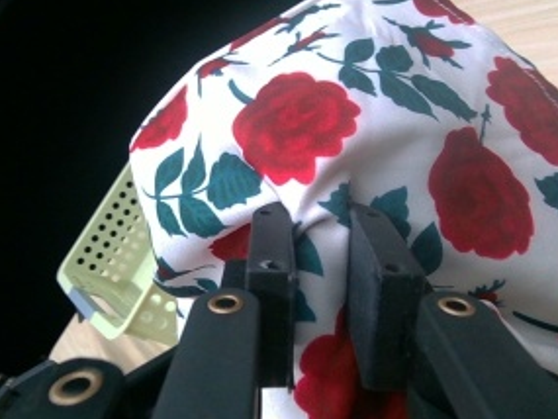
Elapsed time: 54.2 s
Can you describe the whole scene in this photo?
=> A white cloth printed with red roses and dark green leaves fills much of the view, with the dark jaws of a gripper in front of it. A pale green plastic basket with holes in its side sits to the left on a light wood-like surface. The upper left of the background is black.
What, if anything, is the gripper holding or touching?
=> The gripper appears to be pinching a floral fabric between its jaws.
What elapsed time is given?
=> The elapsed time given is 54.2 s.
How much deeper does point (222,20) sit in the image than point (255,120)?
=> about 44.1 inches
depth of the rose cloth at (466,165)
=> about 3.9 inches
